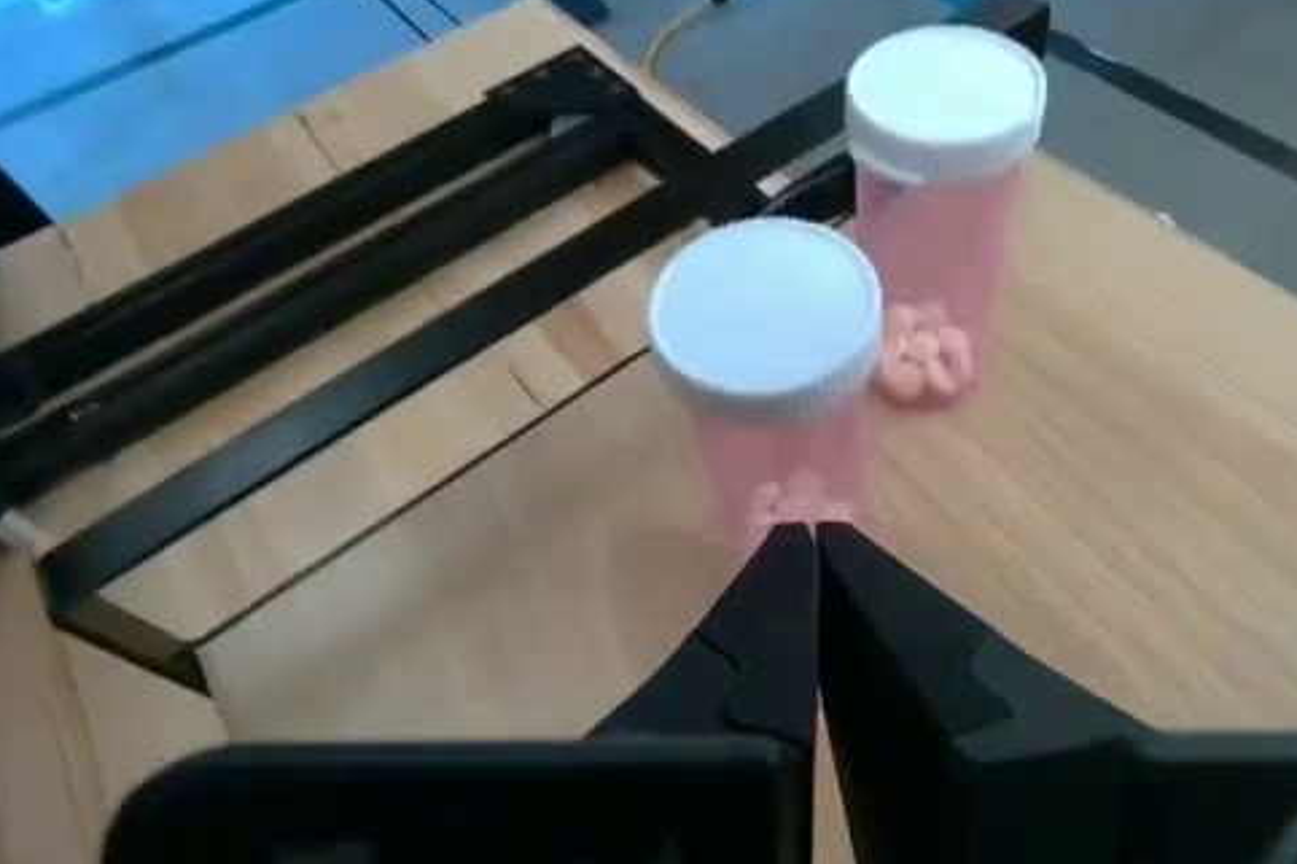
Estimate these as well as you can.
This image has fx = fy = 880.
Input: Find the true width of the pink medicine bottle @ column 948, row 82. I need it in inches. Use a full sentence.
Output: The real width of the pink medicine bottle @ column 948, row 82 is roughly 0.9 inches.
